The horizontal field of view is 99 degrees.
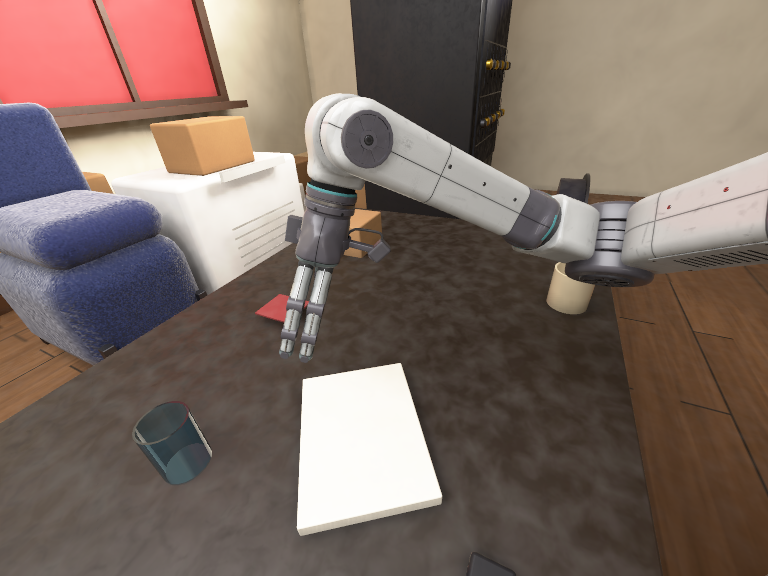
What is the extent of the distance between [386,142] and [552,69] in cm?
320.5

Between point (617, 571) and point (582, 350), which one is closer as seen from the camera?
point (617, 571)

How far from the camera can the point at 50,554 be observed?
41.4 cm

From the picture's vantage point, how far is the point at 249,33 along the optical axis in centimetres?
282.8

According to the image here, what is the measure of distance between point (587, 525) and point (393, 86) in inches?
82.41

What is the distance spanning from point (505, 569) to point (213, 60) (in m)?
3.28

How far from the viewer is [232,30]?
2.69 meters

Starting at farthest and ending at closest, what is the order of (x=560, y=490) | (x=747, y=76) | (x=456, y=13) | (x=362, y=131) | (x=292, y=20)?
(x=292, y=20) → (x=747, y=76) → (x=456, y=13) → (x=560, y=490) → (x=362, y=131)

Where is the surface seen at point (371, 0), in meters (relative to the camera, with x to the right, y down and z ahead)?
(-0.066, -1.519, 1.729)

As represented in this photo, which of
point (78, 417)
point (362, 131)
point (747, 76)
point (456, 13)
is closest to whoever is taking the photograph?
point (362, 131)

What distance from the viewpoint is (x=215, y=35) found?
8.424ft

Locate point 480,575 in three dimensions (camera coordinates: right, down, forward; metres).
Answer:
(0.108, 0.321, 0.366)

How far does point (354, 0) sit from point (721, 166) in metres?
2.92

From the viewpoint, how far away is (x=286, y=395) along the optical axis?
61.0 centimetres

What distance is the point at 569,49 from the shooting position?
2562 mm

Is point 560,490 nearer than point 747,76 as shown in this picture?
Yes

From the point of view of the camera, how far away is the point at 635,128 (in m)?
2.63

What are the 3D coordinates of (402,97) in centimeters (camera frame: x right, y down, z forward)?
(10.8, -110.7, 190.2)

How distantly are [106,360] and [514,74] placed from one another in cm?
334.1

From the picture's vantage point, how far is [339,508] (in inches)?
16.71

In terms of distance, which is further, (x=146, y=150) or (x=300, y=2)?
(x=300, y=2)

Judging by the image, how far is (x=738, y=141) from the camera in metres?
2.42

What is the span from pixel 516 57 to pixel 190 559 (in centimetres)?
350.4
